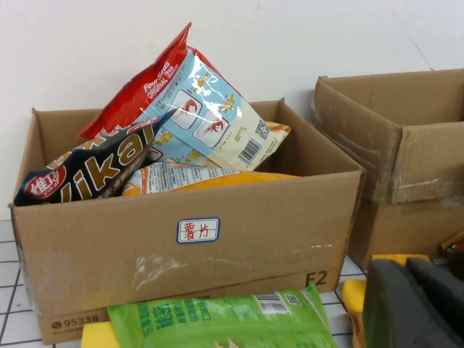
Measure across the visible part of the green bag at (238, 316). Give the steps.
Actual span: about 19.8 cm
Edge pixels: (109, 316), (326, 316)
Span in the image = 326 - 109 = 217 px
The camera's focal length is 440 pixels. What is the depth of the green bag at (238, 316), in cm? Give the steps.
Depth = focal length * actual span / span in the image = 440 * 19.8 / 217 = 40.1 cm
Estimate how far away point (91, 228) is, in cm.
34.4
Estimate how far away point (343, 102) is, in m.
0.506
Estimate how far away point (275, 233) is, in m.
0.408
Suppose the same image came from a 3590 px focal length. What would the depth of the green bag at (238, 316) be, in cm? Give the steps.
Depth = focal length * actual span / span in the image = 3590 * 19.8 / 217 = 327.6 cm
